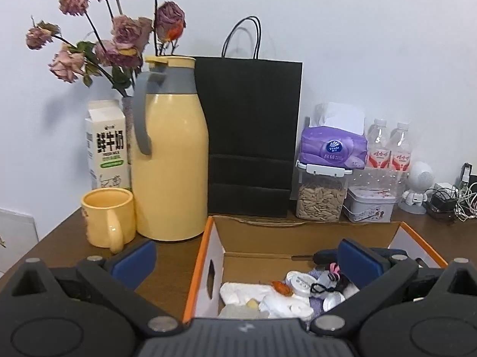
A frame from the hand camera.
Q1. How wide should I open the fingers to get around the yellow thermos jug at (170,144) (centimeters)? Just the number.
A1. 13.0

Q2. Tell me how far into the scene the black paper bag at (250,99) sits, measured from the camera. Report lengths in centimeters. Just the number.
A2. 55.9

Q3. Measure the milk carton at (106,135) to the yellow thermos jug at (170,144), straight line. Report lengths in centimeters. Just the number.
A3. 17.8

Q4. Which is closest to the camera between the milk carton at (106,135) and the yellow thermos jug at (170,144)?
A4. yellow thermos jug

